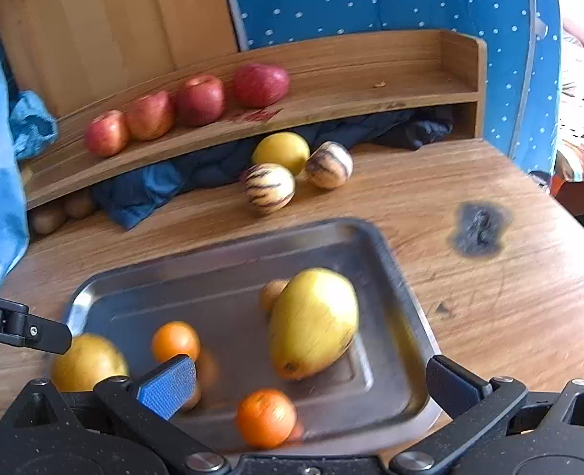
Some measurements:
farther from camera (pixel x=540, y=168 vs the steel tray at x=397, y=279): pixel x=540, y=168
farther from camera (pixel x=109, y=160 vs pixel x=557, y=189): pixel x=557, y=189
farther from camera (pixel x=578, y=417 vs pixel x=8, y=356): pixel x=8, y=356
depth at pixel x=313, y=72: 46 cm
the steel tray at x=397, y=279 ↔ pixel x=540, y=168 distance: 47 cm
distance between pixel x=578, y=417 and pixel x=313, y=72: 48 cm
